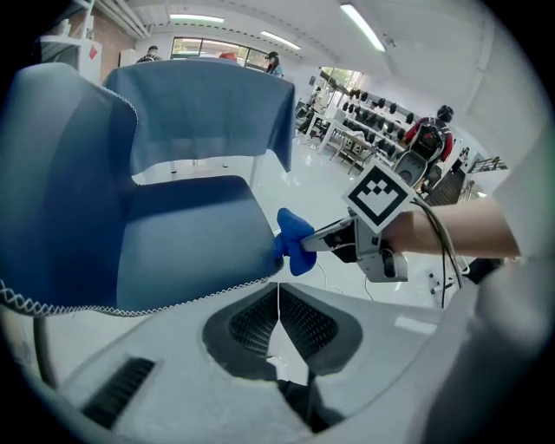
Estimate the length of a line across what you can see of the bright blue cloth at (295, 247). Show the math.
Physical size ≈ 12.4 cm
Edges: (295, 214), (295, 276)
Size in pixels = 276 − 214 = 62 px
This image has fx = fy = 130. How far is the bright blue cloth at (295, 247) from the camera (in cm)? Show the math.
Distance from the camera = focal length × physical size / size in pixels = 130 × 12.4 / 62 = 26.0 cm
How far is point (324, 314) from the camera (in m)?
0.060
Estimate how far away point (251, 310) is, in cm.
7.1
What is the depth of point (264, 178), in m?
1.303
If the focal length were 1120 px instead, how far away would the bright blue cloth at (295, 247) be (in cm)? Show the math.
Distance from the camera = focal length × physical size / size in pixels = 1120 × 12.4 / 62 = 224.0 cm
